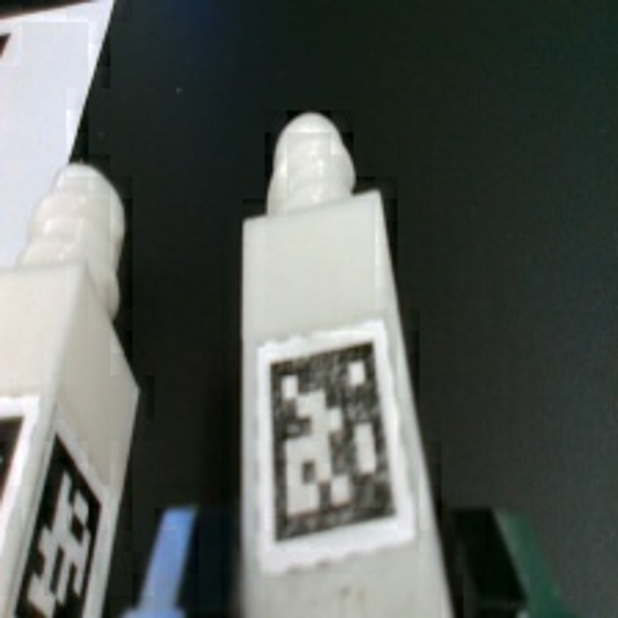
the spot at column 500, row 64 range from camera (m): 0.154
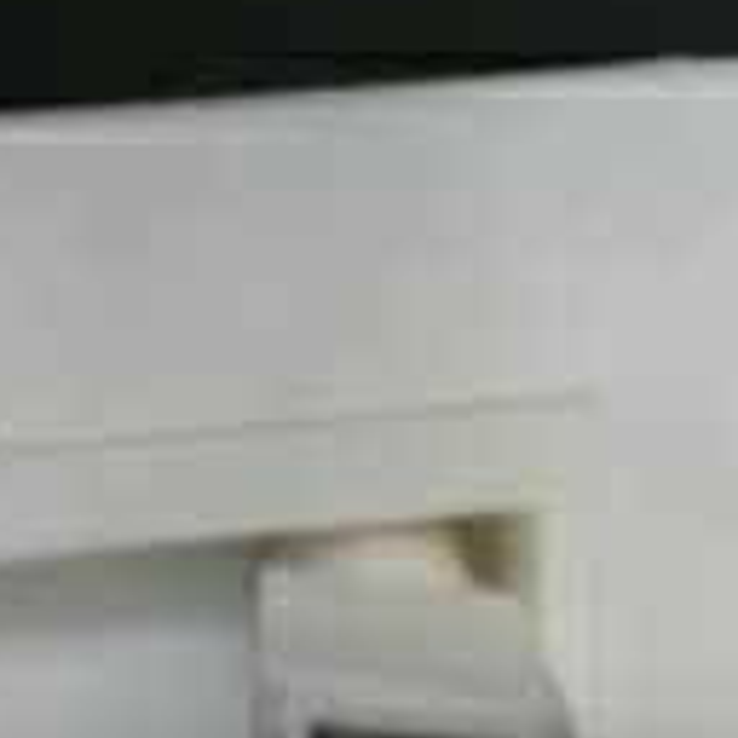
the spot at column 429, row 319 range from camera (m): 0.103
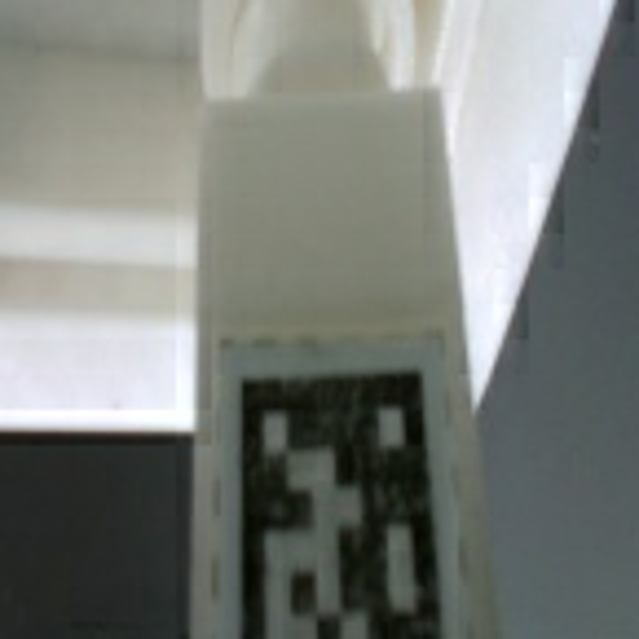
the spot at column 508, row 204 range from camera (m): 0.123
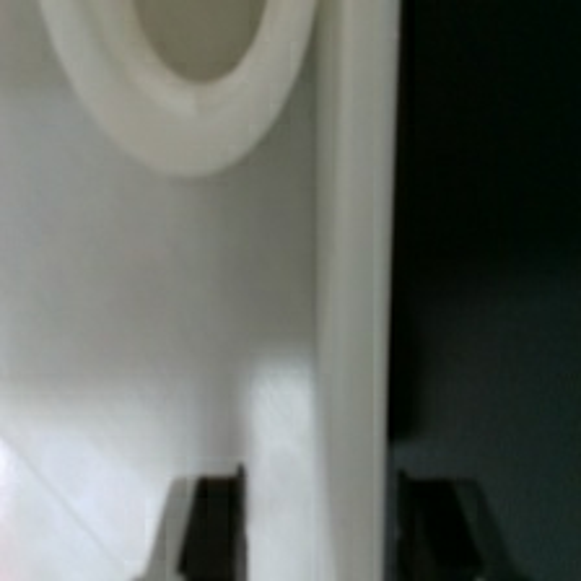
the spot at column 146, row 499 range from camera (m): 0.093
